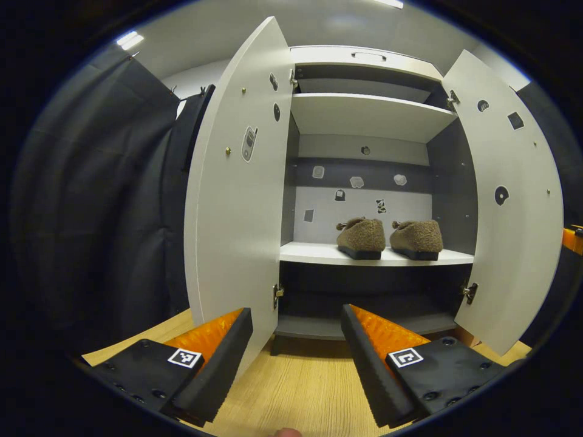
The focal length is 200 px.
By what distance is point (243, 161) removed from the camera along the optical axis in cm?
23.3

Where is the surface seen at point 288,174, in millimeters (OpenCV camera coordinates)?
(-8, -146, 555)

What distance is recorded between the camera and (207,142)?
0.502 feet

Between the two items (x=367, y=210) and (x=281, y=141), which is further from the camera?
(x=367, y=210)

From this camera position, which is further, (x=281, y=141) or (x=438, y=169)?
(x=438, y=169)

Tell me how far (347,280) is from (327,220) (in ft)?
0.847

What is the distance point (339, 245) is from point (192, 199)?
16.42 inches

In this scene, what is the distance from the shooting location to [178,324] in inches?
21.04

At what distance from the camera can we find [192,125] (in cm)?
102.0

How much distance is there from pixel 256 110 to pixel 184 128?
1.102m

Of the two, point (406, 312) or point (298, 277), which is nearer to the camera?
point (406, 312)

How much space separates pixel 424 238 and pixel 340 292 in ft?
1.421

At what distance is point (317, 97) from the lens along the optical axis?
1.464ft

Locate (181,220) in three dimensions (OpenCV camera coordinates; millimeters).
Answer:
(-625, 11, 979)

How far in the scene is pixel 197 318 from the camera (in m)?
0.157

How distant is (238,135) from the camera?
0.207 metres

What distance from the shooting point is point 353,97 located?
1.394 ft
